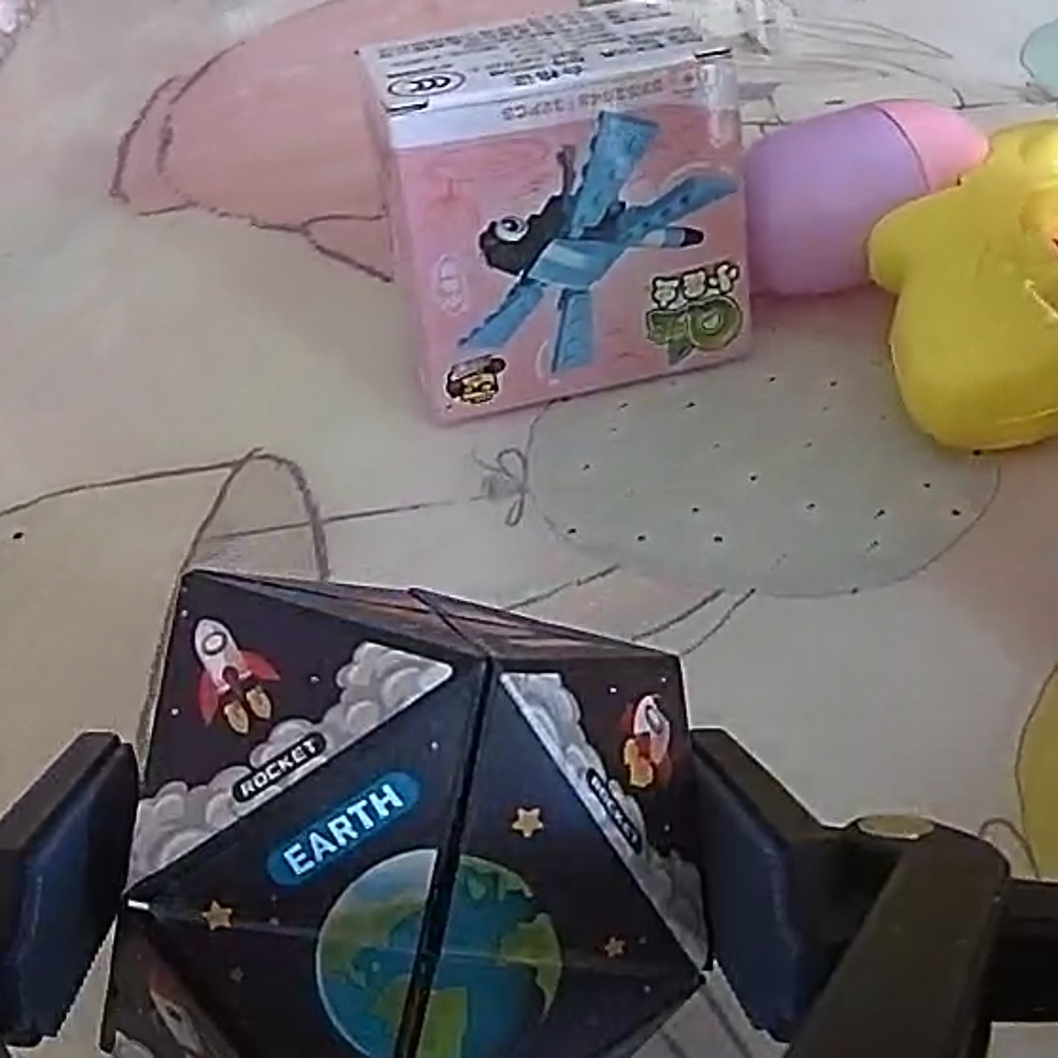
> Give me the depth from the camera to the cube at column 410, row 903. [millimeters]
114 mm
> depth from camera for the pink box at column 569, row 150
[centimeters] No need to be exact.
25 cm
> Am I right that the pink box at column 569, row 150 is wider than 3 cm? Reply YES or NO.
YES
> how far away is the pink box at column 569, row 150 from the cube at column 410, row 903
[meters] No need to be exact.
0.16 m
